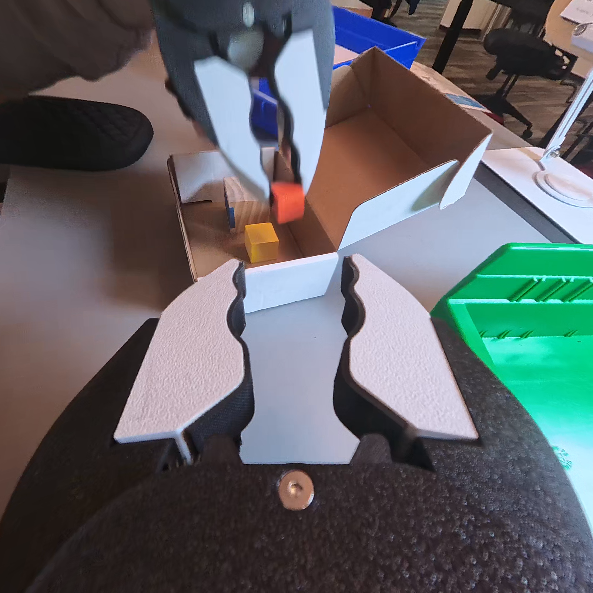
[request] For the larger wooden cube located at x=244, y=206 and the mailer box located at x=287, y=281, whose distance to the camera is larger?
[reply] larger wooden cube
[request] How far away does the blue bin located at x=375, y=33 sit from the point where this was shot (cm)?
[reply] 48.5
[request] What distance separates the yellow cube located at x=260, y=243 from the larger wooden cube located at x=244, y=206 (cm)?
[reply] 4.3
